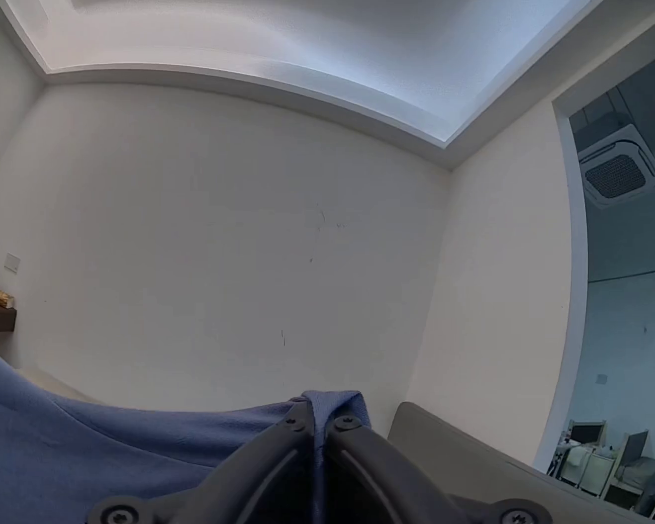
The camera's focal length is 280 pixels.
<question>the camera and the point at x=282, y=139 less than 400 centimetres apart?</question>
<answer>yes</answer>
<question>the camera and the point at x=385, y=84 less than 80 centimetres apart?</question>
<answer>no</answer>
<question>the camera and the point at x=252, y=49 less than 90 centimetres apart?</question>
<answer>no</answer>
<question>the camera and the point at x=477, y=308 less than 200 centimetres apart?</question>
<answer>yes</answer>
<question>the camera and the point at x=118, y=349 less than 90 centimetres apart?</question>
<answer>no</answer>
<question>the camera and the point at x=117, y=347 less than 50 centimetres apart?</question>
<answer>no</answer>
